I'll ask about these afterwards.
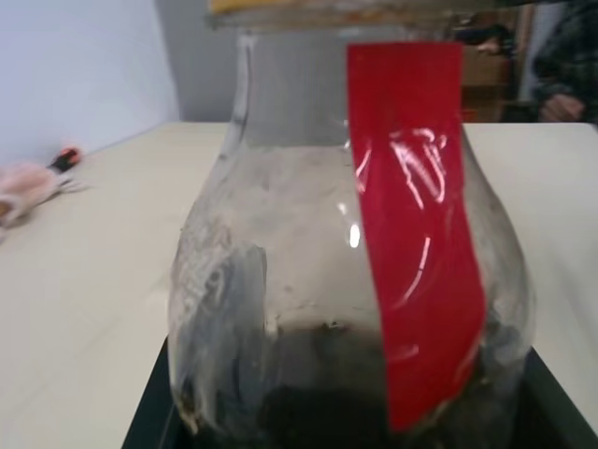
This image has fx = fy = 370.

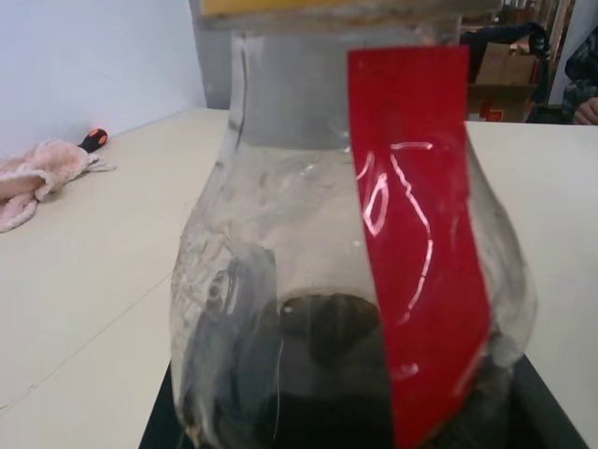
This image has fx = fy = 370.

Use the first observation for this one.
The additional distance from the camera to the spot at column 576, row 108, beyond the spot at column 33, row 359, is 0.544 m.
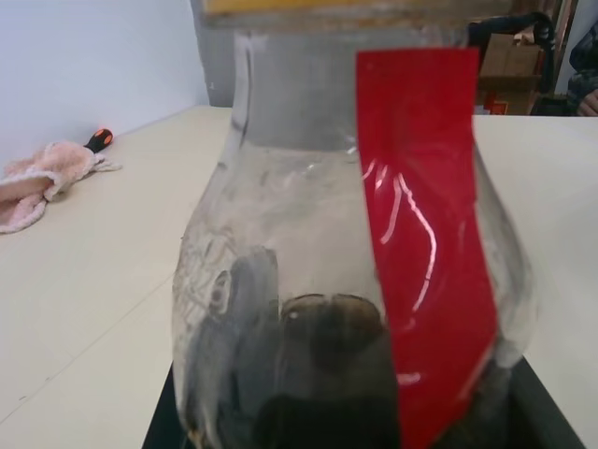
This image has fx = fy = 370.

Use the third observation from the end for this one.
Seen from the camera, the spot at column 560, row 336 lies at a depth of 0.220 m.
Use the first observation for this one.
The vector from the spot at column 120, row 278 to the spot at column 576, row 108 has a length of 0.941 m.
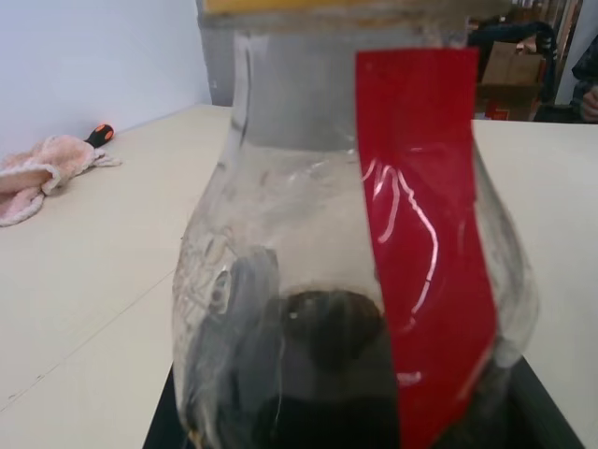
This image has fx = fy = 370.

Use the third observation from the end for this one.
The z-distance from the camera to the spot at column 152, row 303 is 0.273 m.
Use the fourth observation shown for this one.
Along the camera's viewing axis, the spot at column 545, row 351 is 0.207 m out.
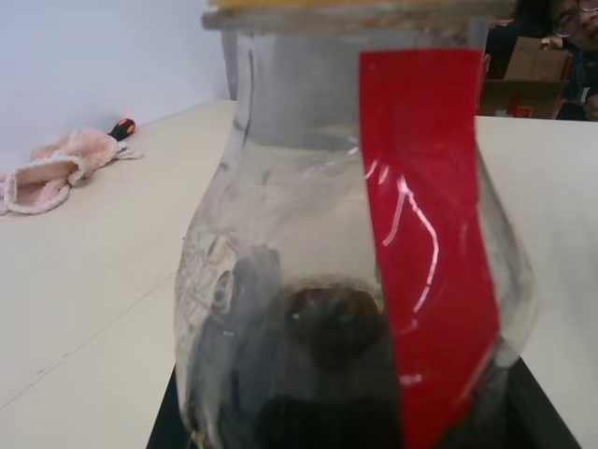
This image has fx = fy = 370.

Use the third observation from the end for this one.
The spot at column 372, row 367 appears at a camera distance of 0.076 m.
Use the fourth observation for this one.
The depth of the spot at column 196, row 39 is 0.789 m.
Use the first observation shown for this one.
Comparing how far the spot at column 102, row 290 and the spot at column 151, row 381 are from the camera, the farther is the spot at column 102, row 290.
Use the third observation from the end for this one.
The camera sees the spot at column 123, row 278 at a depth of 0.308 m.
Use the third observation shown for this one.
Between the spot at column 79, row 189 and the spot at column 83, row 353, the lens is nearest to the spot at column 83, row 353.
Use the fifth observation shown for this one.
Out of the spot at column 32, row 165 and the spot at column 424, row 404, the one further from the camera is the spot at column 32, row 165.
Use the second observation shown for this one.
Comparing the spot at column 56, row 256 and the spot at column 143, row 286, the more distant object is the spot at column 56, row 256.
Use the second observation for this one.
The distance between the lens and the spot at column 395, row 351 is 0.081 m.
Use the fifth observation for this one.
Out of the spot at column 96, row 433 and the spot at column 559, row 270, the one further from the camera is the spot at column 559, row 270.
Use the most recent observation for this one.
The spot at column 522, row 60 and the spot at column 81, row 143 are 1.554 m apart.
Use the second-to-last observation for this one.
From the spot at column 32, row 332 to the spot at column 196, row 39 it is 0.723 m.
